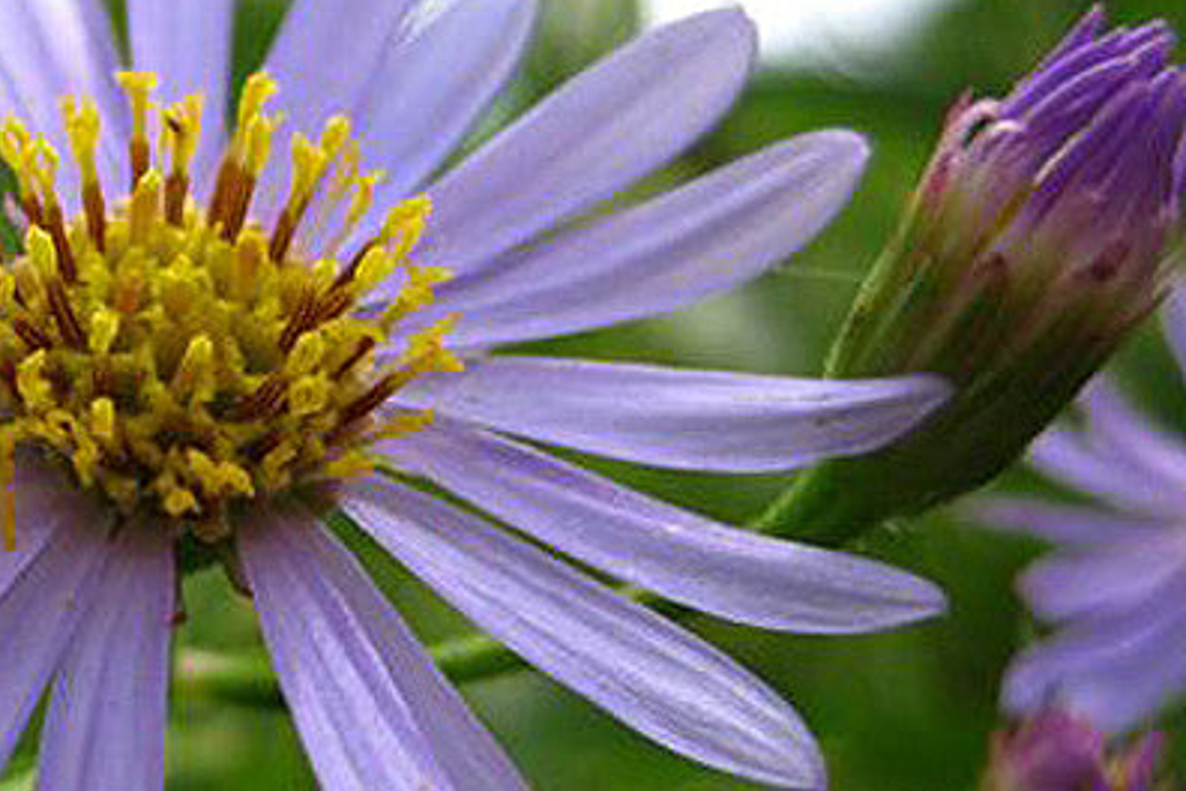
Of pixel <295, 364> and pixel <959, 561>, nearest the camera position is pixel <295, 364>.
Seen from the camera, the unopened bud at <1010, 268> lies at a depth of 79mm.
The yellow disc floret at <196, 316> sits 87mm from the camera.
